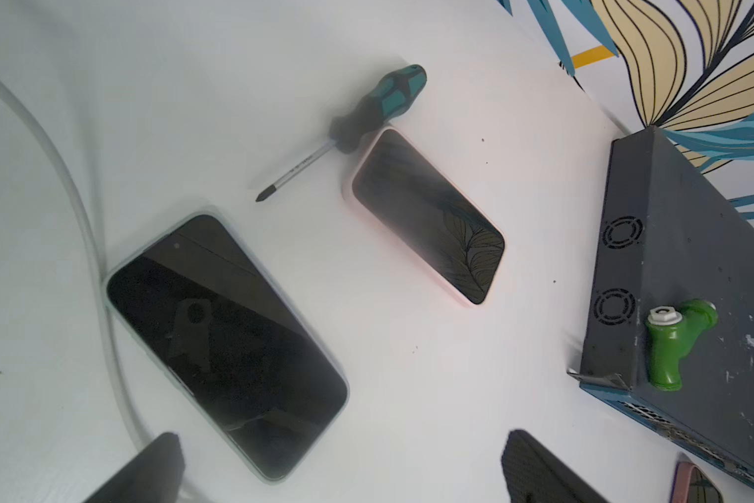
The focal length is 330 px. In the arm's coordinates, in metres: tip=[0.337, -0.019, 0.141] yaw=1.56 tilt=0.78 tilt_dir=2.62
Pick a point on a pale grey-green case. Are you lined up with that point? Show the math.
Pale grey-green case: at (227, 345)
Spot straight below the gripper: (255, 382)
Gap right in the image: about -0.017 m
Gap up in the image: about 0.021 m
Image right, in the arm's axes = (cos(yaw), sin(yaw)) = (cos(1.56), sin(1.56)) = (0.011, 1.000)
Image up, in the arm's axes = (-sin(yaw), cos(yaw)) = (-1.000, 0.011)
Move = gap right * image right + gap up * image up = -0.017 * (0.011, 1.000) + 0.021 * (-1.000, 0.011) = (-0.021, -0.017) m
Target = tip + move = (0.337, -0.019) + (-0.021, -0.017) = (0.316, -0.036) m
Length of the move = sqrt((-0.021)^2 + (-0.017)^2) = 0.027 m
Lined up (within 0.02 m)? 0.027 >= 0.02, so no
